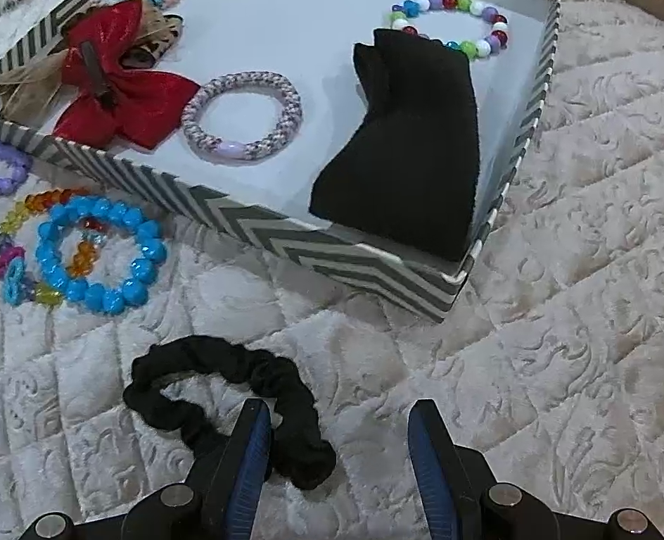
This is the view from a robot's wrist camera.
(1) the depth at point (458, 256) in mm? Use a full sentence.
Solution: The depth of point (458, 256) is 145 millimetres.
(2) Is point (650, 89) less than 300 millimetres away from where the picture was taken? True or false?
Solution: true
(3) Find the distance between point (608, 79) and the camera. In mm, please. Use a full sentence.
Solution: In camera coordinates, point (608, 79) has a depth of 198 millimetres.
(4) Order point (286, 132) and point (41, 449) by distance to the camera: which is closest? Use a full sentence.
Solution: Comparing point (286, 132) with point (41, 449), the nearer to the camera is point (41, 449).
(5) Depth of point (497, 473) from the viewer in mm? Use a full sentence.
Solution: Point (497, 473) has a depth from the camera of 120 millimetres.
